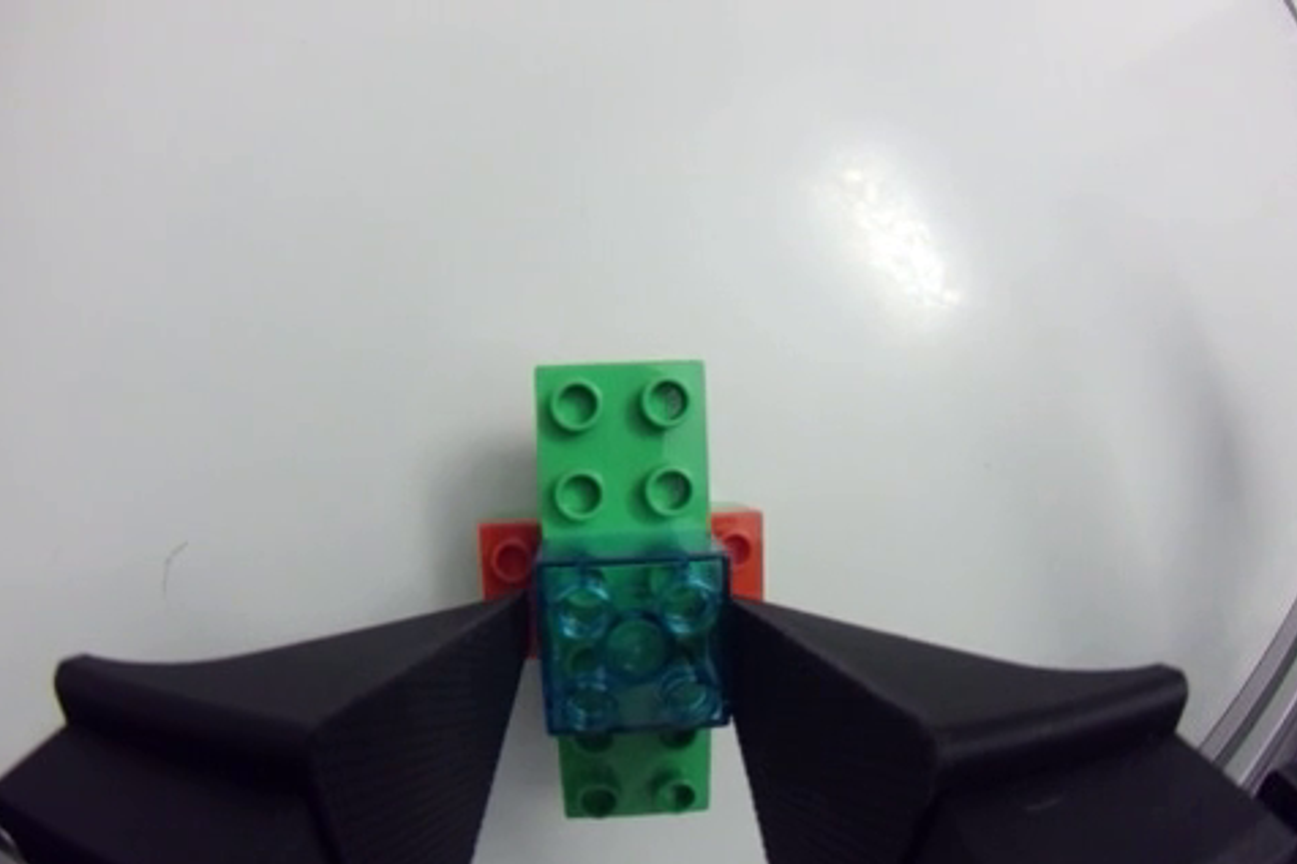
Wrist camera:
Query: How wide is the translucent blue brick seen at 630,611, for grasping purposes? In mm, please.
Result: 28 millimeters
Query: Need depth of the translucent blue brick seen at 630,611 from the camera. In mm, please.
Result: 94 millimeters
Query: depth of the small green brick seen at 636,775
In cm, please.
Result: 10.3 centimeters
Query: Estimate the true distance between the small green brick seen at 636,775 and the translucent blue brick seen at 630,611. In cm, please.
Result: 3.6 centimeters
